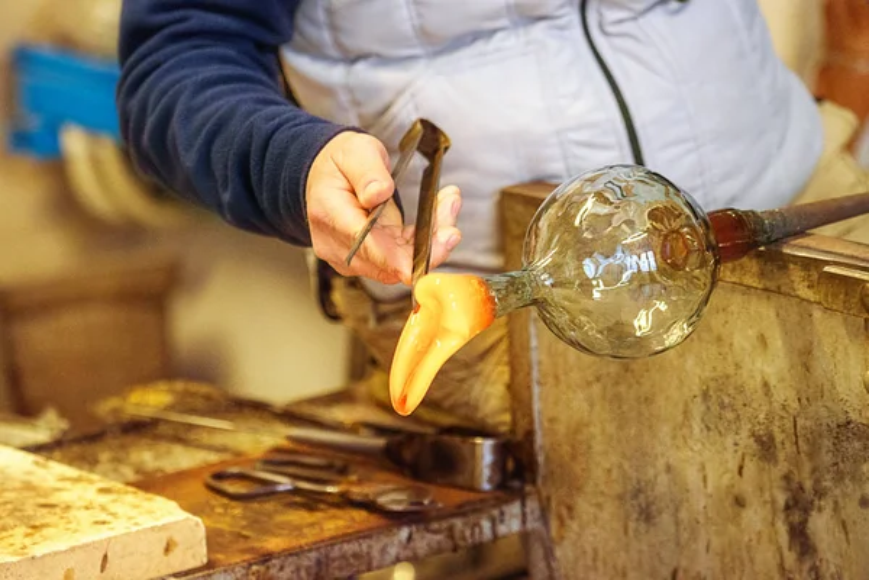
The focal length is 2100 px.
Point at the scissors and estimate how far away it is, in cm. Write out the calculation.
Position in the image: (316, 485)
Endpoints: (212, 473), (438, 505)
Size in pixels = √((438 - 212)² + (505 - 473)²) = 228 px
Actual size ≈ 19.0 cm
Depth = focal length × actual size / size in pixels = 2100 × 19.0 / 228 = 175.0 cm
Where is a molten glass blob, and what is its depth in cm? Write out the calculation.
Position in the image: (436, 332)
Endpoints: (393, 406), (472, 276)
Size in pixels = √((472 - 393)² + (406 - 276)²) = 152 px
Actual size ≈ 9.2 cm
Depth = focal length × actual size / size in pixels = 2100 × 9.2 / 152 = 127.1 cm
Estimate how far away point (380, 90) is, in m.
1.680
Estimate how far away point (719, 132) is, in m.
1.717
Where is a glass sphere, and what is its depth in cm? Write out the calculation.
Position in the image: (622, 263)
Endpoints: (562, 184), (681, 341)
Size in pixels = √((681 - 562)² + (341 - 184)²) = 197 px
Actual size ≈ 12.6 cm
Depth = focal length × actual size / size in pixels = 2100 × 12.6 / 197 = 134.3 cm
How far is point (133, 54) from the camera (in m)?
1.704
